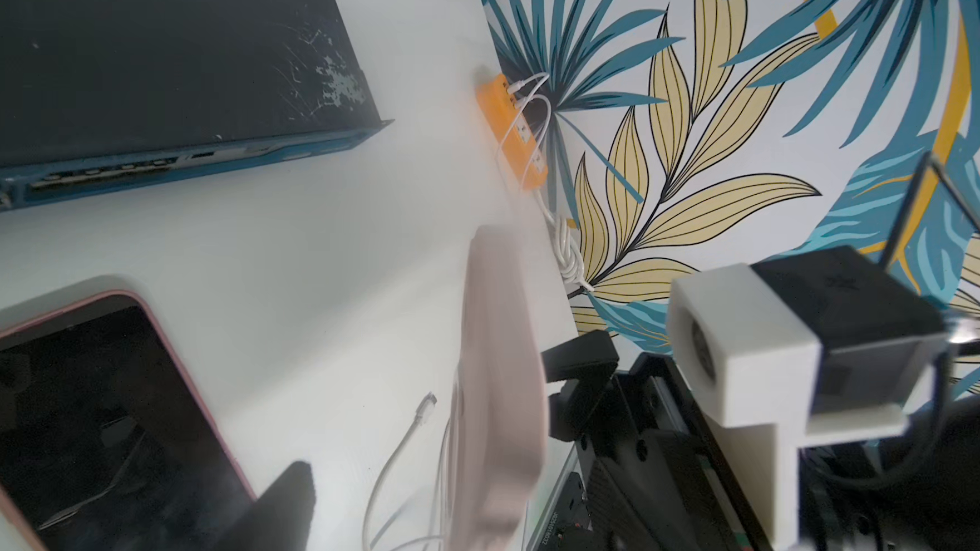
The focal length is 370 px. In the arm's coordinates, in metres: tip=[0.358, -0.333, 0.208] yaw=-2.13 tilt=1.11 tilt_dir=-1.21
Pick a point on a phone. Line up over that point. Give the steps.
Phone: pixel (69, 409)
Spot straight below the gripper: (195, 435)
Error right in the image: about -0.052 m
Error up in the image: about 0.013 m
Image right, in the arm's axes = (cos(yaw), sin(yaw)) = (cos(-2.13), sin(-2.13)) = (-0.531, -0.848)
Image up, in the arm's axes = (-sin(yaw), cos(yaw)) = (0.848, -0.531)
Move = error right * image right + error up * image up = -0.052 * (-0.531, -0.848) + 0.013 * (0.848, -0.531) = (0.039, 0.037) m
New position = tip + move = (0.358, -0.333) + (0.039, 0.037) = (0.397, -0.296) m
Distance to move = sqrt(0.039^2 + 0.037^2) = 0.054 m
Already lined up (within 0.02 m)? 0.054 >= 0.02, so no
